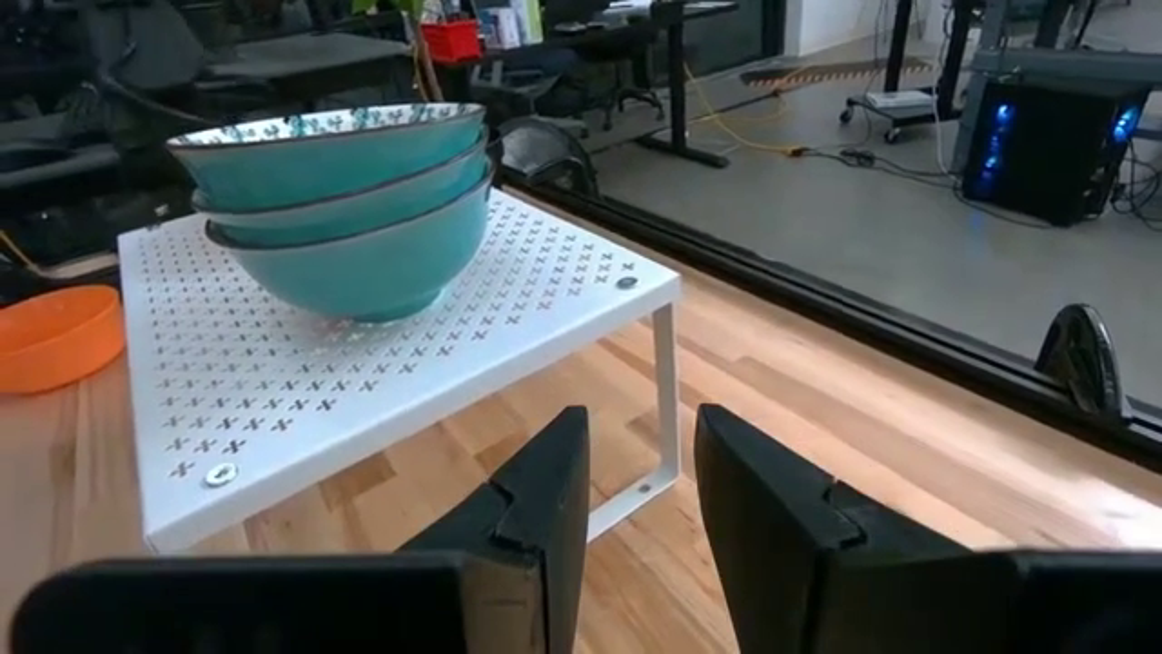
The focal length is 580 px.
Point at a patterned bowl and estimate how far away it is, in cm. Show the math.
Position in the image: (316, 220)
Endpoints: (218, 225), (488, 168)
Size in the image = sqrt((488 - 218)^2 + (225 - 168)^2) = 276 px
Real size ≈ 10.3 cm
Distance from the camera = focal length * real size / size in the image = 580 * 10.3 / 276 = 21.6 cm
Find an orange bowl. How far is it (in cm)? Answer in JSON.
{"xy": [42, 326], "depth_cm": 54.4}
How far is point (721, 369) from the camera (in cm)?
42.7
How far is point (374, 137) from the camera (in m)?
0.20
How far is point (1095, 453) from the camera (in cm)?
32.7
